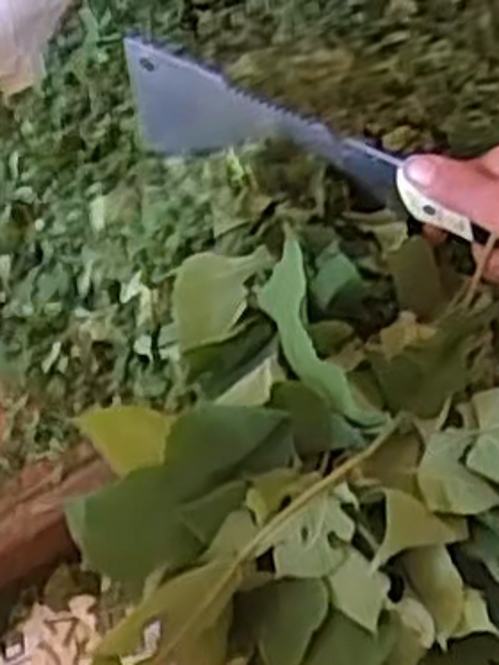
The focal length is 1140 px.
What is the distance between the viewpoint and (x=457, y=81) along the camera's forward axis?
26.84 inches

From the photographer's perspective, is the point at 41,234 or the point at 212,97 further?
the point at 41,234

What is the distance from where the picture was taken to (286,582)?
0.54 meters

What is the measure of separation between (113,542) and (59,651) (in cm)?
11.5

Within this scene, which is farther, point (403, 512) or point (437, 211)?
point (437, 211)

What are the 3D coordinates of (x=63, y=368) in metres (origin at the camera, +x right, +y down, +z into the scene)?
(-0.105, 0.020, 0.640)

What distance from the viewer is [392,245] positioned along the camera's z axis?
0.61 meters

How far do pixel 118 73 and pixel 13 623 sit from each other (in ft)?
1.24

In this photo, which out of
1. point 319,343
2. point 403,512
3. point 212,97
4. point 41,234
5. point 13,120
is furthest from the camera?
point 13,120

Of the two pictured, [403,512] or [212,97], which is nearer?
[403,512]

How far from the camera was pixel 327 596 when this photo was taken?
52.6 centimetres

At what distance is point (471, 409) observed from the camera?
0.54 m

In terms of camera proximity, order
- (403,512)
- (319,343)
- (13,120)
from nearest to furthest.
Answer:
(403,512) → (319,343) → (13,120)

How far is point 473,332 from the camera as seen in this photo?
59.9cm

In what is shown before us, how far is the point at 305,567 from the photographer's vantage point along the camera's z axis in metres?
0.53

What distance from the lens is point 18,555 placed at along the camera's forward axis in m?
0.59

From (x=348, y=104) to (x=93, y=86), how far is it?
0.20 metres

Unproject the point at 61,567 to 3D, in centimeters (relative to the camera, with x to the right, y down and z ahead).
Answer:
(-10.2, 12.8, 61.0)

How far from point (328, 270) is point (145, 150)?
7.33 inches

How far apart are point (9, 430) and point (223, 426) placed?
16.9cm

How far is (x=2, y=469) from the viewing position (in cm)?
61.8

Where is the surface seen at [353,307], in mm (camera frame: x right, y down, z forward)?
(55, -13, 605)
